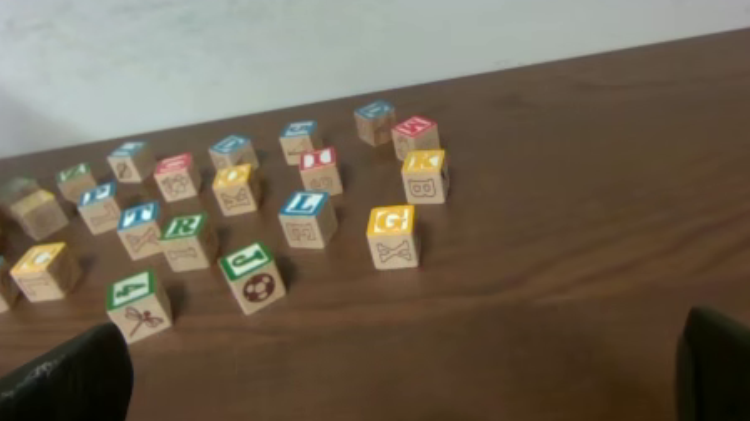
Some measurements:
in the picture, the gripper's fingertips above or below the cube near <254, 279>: below
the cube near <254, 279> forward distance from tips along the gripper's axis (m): 0.21
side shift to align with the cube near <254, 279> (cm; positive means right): -9
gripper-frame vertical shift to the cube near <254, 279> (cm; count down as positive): 13
